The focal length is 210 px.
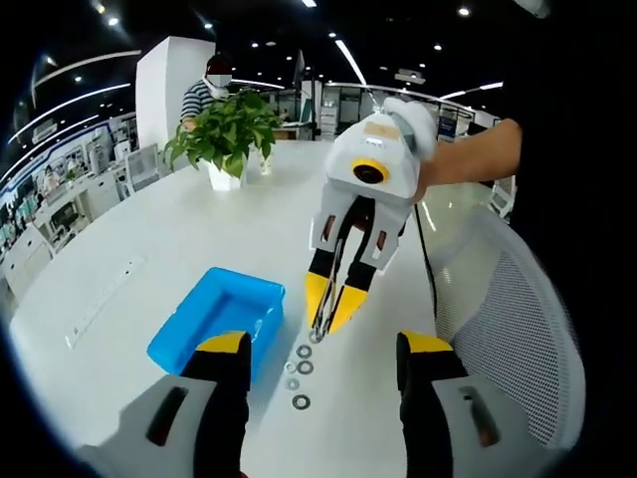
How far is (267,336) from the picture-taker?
8.89 inches

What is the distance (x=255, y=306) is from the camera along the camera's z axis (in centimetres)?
28.4

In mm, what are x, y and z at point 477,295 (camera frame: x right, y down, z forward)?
(233, 84, 245)

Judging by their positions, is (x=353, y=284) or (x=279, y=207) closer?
(x=353, y=284)

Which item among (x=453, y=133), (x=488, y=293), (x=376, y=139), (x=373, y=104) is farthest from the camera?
(x=373, y=104)

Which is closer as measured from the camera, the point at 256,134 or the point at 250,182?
the point at 256,134

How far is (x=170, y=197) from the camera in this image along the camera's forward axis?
2.052 ft

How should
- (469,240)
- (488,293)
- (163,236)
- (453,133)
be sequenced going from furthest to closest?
(453,133)
(163,236)
(469,240)
(488,293)

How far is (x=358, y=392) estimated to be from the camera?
18.8cm

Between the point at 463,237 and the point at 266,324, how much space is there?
0.35 m

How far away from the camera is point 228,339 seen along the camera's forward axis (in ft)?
0.31

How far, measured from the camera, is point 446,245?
365mm

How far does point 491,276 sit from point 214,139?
0.72 meters

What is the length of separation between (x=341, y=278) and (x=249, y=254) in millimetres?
181

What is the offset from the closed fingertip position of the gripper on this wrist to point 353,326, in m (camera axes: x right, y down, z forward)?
(0.040, 0.060, 0.153)

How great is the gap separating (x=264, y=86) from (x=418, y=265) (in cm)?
594.6

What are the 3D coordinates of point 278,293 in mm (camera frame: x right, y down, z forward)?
(-56, 68, 257)

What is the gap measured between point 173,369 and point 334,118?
656.5cm

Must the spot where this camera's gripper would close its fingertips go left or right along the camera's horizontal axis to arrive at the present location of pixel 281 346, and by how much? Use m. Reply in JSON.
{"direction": "left", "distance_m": 0.055}

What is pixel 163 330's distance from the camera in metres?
0.18

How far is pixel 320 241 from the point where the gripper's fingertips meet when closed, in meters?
0.09

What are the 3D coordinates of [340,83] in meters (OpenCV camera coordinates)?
(0.552, -4.622, 4.944)

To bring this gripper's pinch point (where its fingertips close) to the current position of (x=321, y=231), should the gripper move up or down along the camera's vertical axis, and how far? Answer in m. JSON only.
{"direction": "up", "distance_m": 0.066}

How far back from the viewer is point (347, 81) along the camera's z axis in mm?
4798

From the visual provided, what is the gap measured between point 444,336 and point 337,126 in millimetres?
6425

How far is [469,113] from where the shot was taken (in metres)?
4.04

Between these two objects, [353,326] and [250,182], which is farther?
[250,182]
